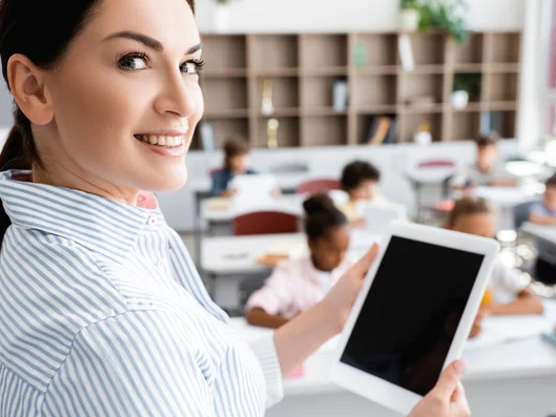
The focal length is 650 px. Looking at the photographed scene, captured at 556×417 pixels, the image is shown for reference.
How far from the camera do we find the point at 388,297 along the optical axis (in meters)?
1.10

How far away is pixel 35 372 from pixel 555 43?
7.19 meters

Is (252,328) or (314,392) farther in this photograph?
(252,328)

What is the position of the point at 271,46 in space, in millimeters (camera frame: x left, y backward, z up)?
(67, -6916, 1729)

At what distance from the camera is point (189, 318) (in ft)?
2.25

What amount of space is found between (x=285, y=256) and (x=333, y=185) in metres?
2.13

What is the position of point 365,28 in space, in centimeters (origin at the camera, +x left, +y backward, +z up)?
(-95, -699, 195)

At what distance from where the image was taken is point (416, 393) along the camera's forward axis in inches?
39.5

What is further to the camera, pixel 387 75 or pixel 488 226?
pixel 387 75

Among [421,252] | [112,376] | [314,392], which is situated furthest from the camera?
[314,392]

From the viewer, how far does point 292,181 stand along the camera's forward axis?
601 cm

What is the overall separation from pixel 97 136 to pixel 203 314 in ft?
0.81

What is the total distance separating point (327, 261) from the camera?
261 centimetres

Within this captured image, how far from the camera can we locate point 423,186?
662 centimetres

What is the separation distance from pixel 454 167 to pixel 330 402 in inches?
192

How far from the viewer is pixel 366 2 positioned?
22.9 feet

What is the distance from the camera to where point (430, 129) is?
7.26m

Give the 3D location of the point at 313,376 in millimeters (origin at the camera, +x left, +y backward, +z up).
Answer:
(-105, -1903, -495)

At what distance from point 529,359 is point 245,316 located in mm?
991

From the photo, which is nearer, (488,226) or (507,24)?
(488,226)

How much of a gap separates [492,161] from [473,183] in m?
0.58

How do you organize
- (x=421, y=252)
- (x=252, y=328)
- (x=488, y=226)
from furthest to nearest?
(x=488, y=226) → (x=252, y=328) → (x=421, y=252)

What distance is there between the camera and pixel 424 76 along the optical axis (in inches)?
282
